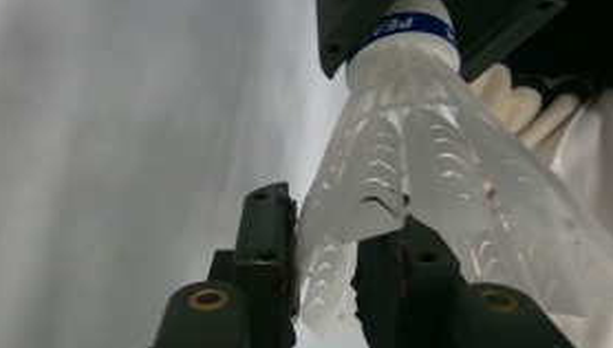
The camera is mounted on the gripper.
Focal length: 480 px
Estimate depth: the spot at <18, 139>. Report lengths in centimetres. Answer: Approximately 15.2 centimetres.
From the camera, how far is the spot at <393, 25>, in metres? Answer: The depth is 0.106 metres.
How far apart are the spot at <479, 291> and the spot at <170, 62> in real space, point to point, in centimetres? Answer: Approximately 14.3 centimetres.
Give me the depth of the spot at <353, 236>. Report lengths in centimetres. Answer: About 8.0 centimetres from the camera.
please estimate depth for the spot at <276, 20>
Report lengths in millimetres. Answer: That's 199 millimetres.
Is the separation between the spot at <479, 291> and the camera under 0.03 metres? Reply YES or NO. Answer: NO
